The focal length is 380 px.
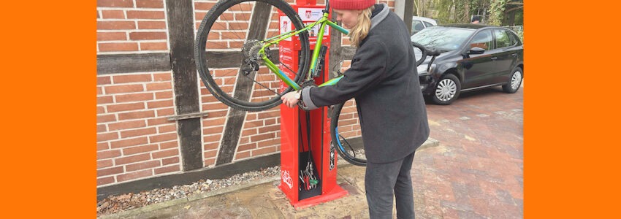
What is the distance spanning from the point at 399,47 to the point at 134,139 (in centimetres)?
243

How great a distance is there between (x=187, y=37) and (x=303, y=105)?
1.30m

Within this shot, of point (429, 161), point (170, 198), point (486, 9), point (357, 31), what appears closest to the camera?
point (357, 31)

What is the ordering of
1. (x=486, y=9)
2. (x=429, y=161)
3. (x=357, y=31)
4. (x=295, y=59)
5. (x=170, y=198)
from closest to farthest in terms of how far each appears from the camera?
(x=357, y=31)
(x=295, y=59)
(x=170, y=198)
(x=429, y=161)
(x=486, y=9)

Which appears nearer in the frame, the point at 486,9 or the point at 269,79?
the point at 269,79

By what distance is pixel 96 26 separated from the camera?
9.44ft

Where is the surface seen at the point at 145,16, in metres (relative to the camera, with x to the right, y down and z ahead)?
(-1.32, -0.75, 3.02)

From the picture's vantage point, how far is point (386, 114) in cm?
222

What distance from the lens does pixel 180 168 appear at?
3.57m

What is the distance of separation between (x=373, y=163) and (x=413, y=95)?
1.64 feet

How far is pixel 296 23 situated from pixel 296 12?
0.71 feet

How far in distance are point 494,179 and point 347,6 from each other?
288 cm

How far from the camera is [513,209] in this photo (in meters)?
3.37

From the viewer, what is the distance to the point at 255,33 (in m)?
3.47

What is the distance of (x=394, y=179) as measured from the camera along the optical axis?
2.41m

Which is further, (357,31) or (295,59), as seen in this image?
(295,59)

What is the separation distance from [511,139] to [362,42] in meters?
4.22

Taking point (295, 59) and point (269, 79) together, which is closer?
point (295, 59)

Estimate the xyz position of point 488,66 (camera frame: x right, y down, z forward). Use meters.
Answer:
(3.71, -0.89, 7.84)

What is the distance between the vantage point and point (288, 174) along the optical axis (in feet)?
11.0

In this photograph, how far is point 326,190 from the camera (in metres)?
3.46

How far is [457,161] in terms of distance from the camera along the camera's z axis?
4.44 m

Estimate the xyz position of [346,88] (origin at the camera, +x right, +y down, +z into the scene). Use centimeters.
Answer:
(21, -12, 219)
